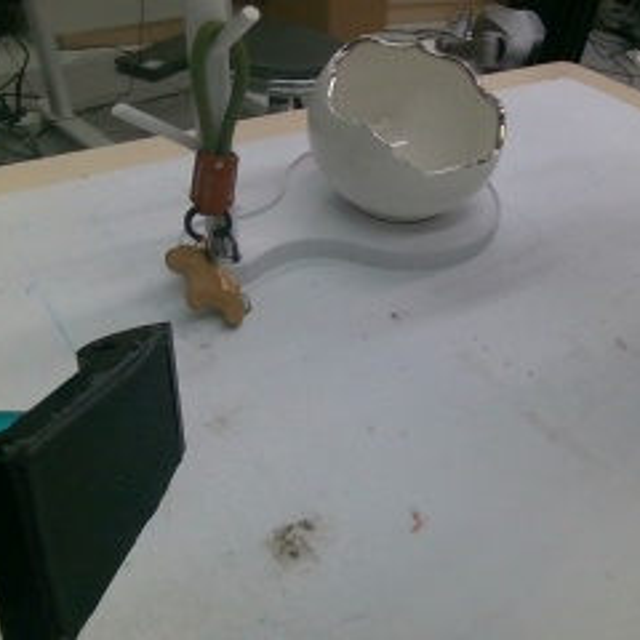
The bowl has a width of 13.1 centimeters.
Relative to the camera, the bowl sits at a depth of 44.4 centimeters.
